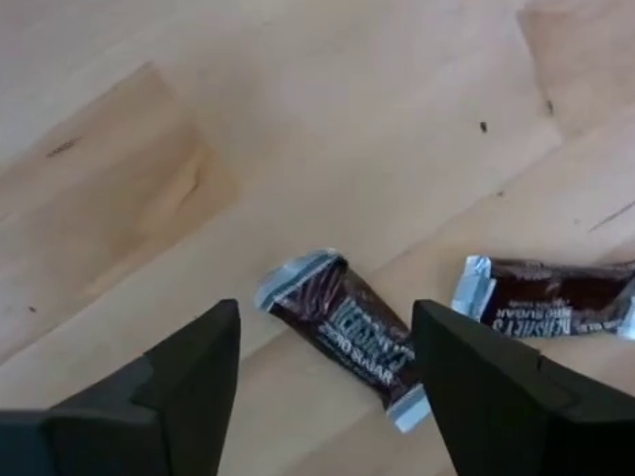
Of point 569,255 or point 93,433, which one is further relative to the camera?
point 569,255

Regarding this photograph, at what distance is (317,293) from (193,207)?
0.044 metres

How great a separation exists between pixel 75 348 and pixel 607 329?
0.179m

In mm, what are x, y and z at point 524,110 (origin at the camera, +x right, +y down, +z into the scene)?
(62, -39, 138)

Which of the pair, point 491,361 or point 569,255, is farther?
point 569,255

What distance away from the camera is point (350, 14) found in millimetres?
118

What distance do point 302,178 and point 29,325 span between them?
0.297 feet

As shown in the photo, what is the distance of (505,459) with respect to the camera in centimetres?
7.1

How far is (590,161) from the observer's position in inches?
5.83

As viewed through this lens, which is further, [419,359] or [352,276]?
[352,276]

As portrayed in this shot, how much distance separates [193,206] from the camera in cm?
12.3

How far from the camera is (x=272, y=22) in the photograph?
0.374 feet

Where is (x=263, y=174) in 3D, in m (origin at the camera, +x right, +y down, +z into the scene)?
(-0.016, -0.018, 0.125)

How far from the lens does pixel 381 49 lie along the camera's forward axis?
12.2 cm

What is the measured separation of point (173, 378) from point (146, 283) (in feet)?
0.224

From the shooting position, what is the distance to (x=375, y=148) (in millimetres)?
130

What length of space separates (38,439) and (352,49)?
0.376 feet

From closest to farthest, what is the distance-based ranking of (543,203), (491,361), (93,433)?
(93,433) → (491,361) → (543,203)

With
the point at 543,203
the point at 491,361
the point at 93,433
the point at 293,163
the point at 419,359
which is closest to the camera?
the point at 93,433

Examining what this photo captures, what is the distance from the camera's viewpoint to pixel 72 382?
5.13 inches

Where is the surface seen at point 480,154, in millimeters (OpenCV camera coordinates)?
(50, -26, 139)

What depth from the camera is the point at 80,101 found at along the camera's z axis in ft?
0.356
